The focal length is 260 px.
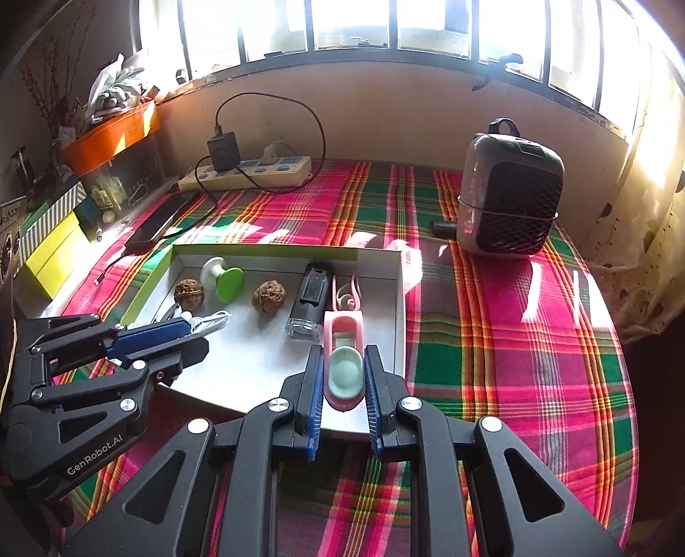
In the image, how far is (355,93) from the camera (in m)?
0.36

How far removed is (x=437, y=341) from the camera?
196 mm

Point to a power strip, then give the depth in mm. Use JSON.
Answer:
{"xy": [250, 170], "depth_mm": 392}

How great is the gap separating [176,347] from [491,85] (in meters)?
0.52

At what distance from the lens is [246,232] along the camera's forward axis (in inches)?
11.89

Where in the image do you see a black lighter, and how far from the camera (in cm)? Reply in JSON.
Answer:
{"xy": [308, 300], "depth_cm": 19.9}

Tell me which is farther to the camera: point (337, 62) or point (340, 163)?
point (340, 163)

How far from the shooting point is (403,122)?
383mm

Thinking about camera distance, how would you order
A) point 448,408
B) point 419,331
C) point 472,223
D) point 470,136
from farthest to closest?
point 470,136 → point 472,223 → point 419,331 → point 448,408

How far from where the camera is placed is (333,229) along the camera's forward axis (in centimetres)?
30.0

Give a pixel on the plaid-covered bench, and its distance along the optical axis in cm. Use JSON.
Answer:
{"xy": [514, 343], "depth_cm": 18.8}

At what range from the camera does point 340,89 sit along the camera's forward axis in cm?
36.0

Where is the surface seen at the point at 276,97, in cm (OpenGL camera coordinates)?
(-11.9, 35.1, -38.5)

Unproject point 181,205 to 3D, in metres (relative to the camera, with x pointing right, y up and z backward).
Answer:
(-0.265, 0.137, -0.365)

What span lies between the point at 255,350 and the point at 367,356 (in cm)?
12.0

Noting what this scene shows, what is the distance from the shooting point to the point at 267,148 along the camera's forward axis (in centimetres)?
39.7

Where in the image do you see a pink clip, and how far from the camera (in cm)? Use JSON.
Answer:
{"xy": [343, 356], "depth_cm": 10.7}

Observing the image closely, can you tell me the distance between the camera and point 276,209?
34.0 cm

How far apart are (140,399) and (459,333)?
21.9 centimetres

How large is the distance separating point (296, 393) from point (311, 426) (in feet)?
0.06

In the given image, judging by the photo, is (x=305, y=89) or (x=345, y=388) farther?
(x=305, y=89)

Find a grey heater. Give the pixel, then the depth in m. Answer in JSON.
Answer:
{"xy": [510, 193], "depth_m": 0.194}
